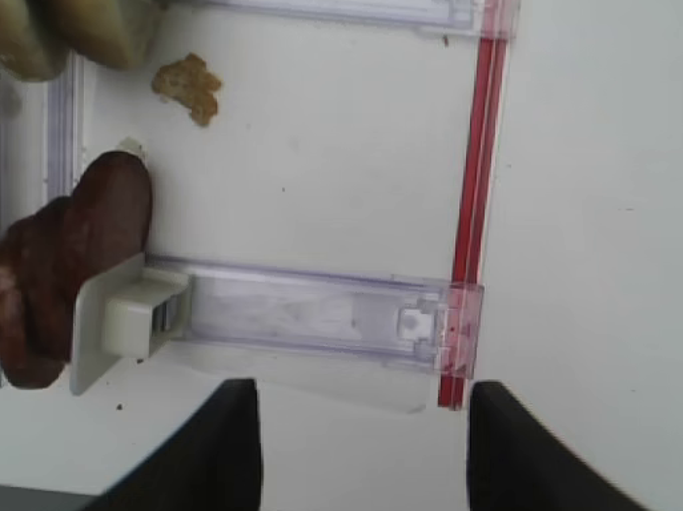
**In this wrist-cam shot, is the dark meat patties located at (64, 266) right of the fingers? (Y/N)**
N

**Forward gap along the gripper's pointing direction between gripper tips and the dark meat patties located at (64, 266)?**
94 mm

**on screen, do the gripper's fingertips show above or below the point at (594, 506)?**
above

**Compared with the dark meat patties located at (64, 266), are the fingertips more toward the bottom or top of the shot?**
bottom

